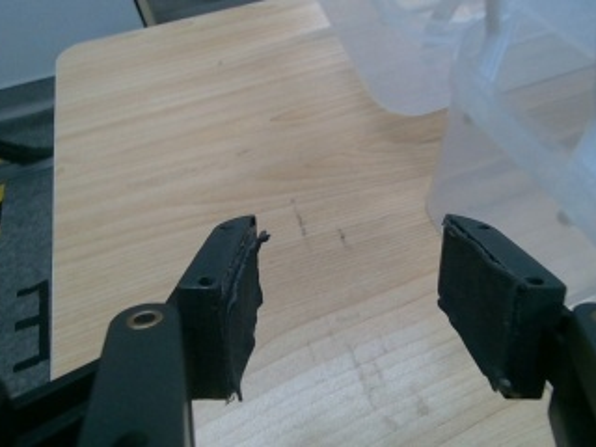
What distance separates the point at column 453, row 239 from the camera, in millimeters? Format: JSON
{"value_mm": 93}
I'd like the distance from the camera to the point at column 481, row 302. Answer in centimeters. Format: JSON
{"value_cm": 8.2}
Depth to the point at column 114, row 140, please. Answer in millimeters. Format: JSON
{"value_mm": 306}
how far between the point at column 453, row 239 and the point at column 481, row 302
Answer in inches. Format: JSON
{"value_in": 0.7}
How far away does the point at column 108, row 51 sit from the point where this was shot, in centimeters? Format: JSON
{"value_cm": 37.8}
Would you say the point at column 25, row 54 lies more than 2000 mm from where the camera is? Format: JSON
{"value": false}
